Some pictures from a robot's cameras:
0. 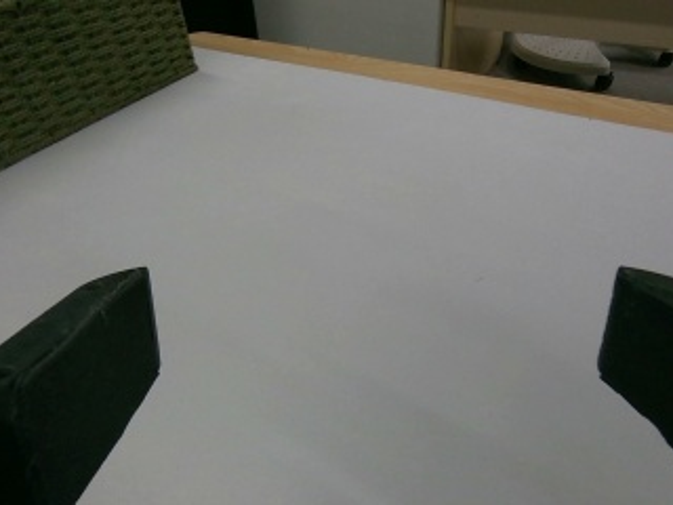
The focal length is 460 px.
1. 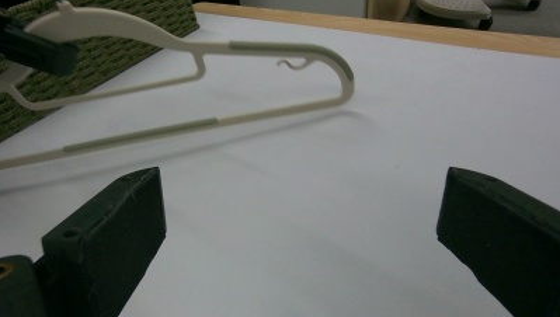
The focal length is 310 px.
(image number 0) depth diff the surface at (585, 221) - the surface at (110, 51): -0.161 m
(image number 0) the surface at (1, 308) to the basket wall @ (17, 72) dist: 0.231 m
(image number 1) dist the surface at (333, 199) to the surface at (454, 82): 0.196 m
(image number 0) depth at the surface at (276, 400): 0.219 m
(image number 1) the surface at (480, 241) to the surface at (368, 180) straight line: 0.163 m
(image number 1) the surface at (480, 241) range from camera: 0.080 m
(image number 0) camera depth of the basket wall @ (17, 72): 0.393 m
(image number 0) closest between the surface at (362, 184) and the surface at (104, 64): the surface at (362, 184)
